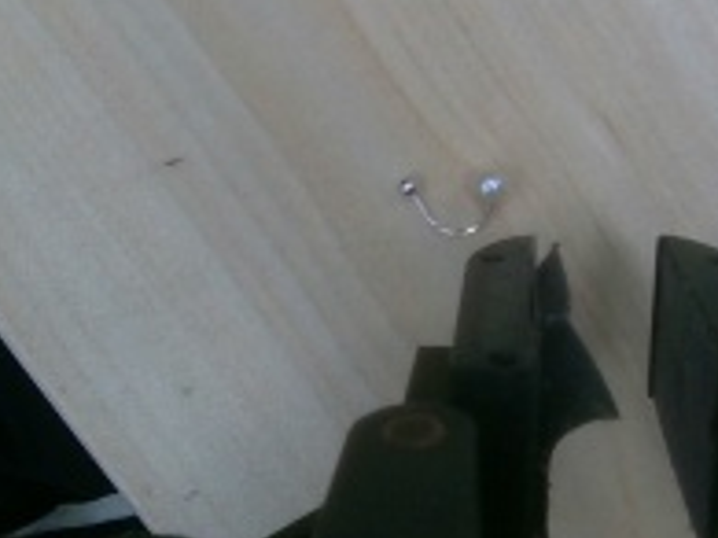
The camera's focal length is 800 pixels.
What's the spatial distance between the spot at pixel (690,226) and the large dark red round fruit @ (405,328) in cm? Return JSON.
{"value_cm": null}
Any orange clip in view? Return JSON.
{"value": false}
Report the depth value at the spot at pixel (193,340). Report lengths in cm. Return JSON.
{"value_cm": 13.4}
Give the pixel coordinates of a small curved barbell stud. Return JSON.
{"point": [491, 186]}
